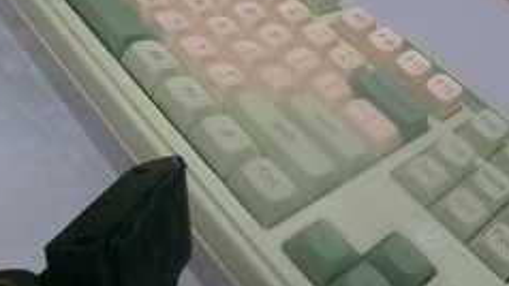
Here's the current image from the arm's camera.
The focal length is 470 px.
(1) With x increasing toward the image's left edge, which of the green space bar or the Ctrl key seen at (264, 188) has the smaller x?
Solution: the Ctrl key
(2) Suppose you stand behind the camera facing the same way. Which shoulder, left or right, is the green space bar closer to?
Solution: left
